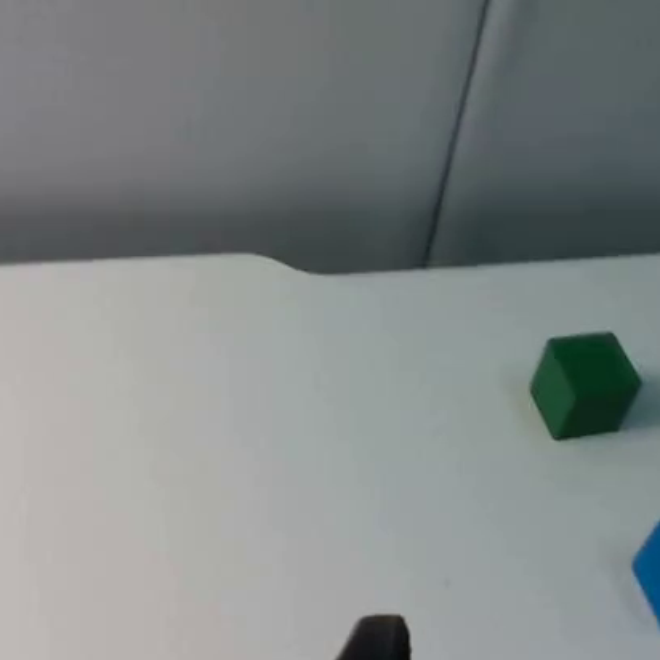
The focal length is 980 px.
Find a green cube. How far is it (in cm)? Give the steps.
Location: (585, 385)
Edge pixels: (532, 392), (638, 376)
Apparent size = √((638 - 532)² + (392 - 376)²) = 107 px
Actual size ≈ 7.3 cm
Depth = focal length × actual size / apparent size = 980 × 7.3 / 107 = 66.9 cm
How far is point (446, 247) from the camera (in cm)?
83.0
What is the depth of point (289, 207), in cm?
75.7
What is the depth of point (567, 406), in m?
0.63
